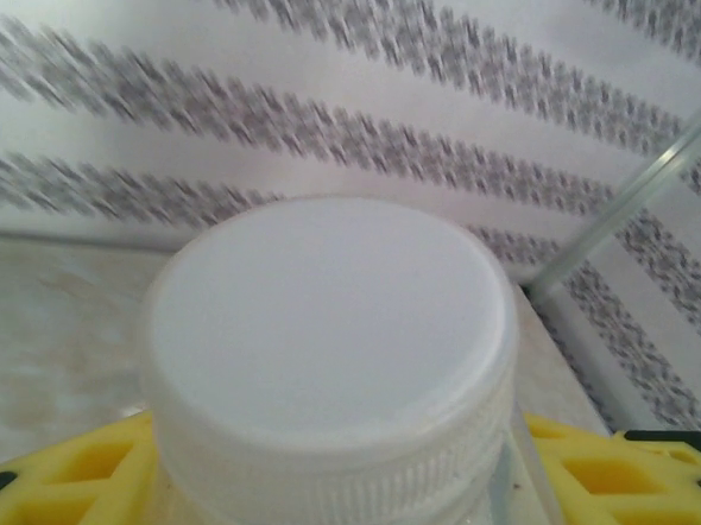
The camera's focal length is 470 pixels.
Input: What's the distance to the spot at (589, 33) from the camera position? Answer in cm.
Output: Approximately 52.8 centimeters
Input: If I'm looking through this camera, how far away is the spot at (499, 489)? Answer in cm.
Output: Approximately 6.3 centimeters
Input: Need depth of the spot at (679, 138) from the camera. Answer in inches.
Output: Approximately 27.9 inches
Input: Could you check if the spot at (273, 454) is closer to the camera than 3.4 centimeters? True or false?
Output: False
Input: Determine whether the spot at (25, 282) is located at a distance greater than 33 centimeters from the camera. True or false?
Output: True
